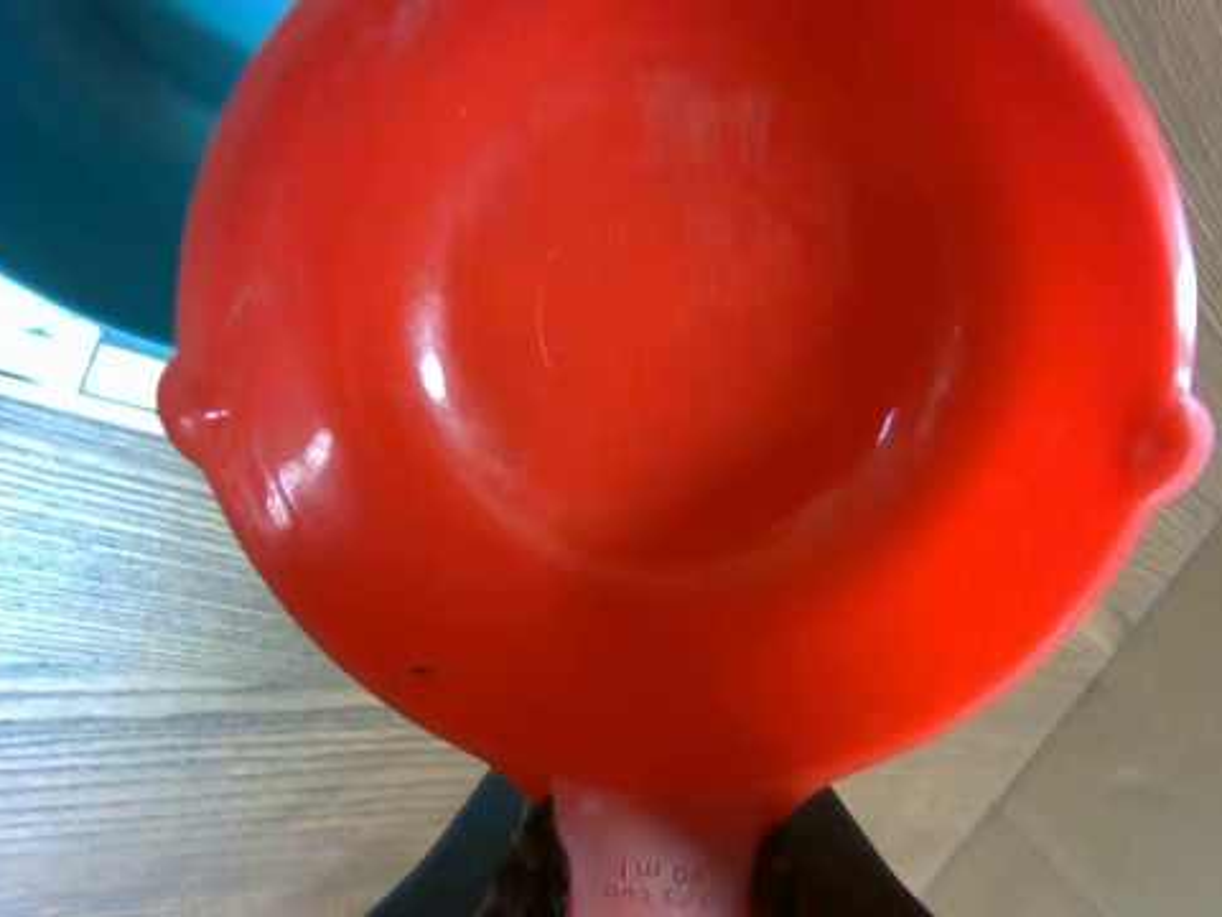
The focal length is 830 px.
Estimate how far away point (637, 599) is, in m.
0.095
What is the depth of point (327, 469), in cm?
8.7
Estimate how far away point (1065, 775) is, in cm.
78.9
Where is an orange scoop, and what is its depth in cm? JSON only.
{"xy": [683, 416], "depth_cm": 9.8}
